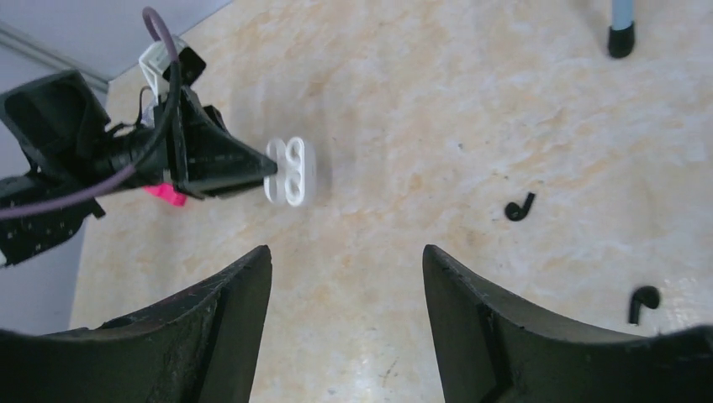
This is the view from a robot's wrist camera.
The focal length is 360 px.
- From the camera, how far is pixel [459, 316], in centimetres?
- Roughly 10.0 cm from the viewpoint.
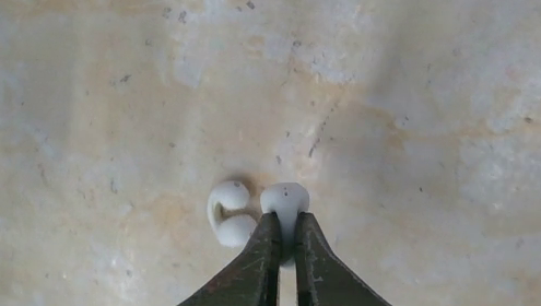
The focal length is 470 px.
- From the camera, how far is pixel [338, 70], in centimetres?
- Roughly 17.4 cm from the viewpoint.
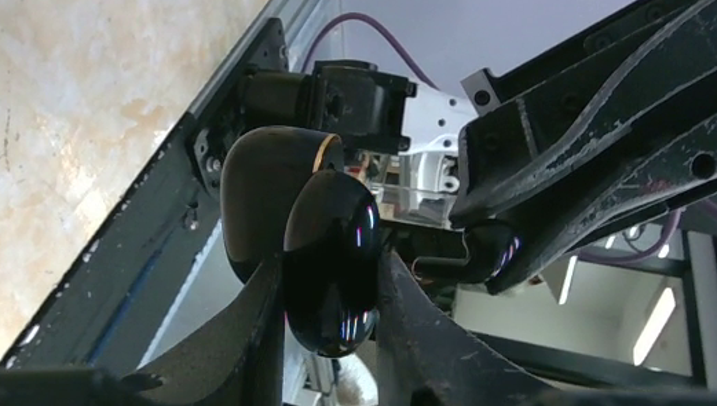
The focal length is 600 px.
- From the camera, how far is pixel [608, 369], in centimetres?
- Roughly 442.9 cm from the viewpoint.
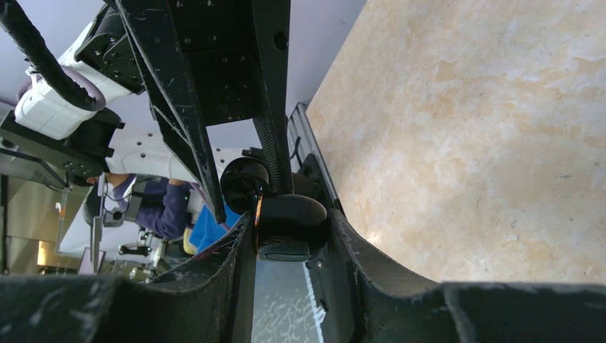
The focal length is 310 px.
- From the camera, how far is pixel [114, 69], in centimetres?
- Roughly 26.4 cm from the viewpoint.
